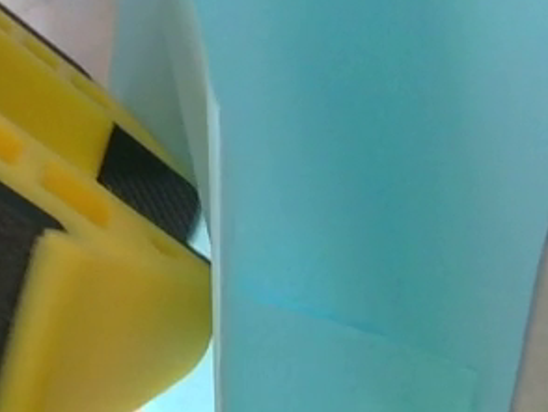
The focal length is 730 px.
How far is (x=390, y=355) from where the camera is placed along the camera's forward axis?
0.113 meters

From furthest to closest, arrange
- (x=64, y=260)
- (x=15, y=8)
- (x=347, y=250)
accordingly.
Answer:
(x=15, y=8) > (x=347, y=250) > (x=64, y=260)

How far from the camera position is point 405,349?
4.40 inches

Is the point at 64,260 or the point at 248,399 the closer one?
the point at 64,260

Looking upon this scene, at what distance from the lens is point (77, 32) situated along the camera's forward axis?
6.43 inches

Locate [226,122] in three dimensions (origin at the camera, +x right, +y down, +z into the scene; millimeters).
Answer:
(-9, -15, 134)

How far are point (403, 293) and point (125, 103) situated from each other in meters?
0.073

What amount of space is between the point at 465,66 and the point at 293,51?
3.0cm

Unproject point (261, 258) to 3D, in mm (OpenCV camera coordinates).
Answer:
(-2, 9, 129)

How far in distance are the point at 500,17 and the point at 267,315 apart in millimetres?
59

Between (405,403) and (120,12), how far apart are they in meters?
0.097

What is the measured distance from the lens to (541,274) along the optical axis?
10.0 cm

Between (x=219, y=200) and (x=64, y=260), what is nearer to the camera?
(x=64, y=260)

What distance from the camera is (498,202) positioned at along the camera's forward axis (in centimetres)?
10.4

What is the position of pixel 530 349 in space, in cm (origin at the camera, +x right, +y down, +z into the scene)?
(3.3, 1.9, 10.1)

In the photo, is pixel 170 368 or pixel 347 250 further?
pixel 347 250

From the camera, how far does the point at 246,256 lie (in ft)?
0.429

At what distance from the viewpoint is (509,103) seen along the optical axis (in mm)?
103

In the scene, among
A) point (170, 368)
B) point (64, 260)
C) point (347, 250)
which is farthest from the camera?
point (347, 250)

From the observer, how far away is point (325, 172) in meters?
0.121

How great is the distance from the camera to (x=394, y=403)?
11.2cm

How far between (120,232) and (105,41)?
0.083 m

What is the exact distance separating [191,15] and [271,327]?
59mm
